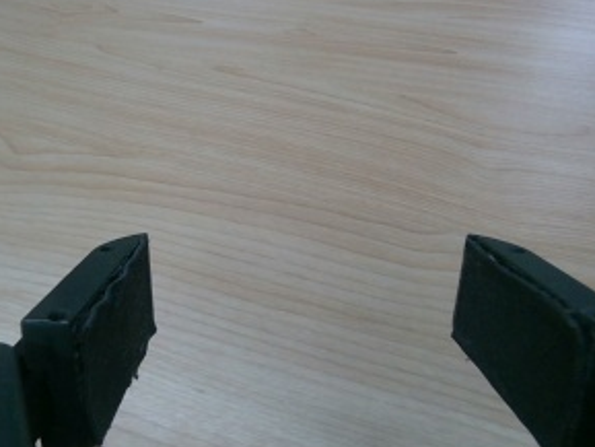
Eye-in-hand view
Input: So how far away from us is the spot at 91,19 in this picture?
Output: Maybe 12.8 in.
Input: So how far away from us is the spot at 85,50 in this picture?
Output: Maybe 11.6 in.
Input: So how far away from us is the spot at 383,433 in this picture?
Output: Maybe 5.6 in.
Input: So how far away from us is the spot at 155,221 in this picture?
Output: Maybe 7.8 in.
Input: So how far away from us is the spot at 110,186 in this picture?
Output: Maybe 8.4 in.
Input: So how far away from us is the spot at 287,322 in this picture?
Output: Maybe 6.6 in.
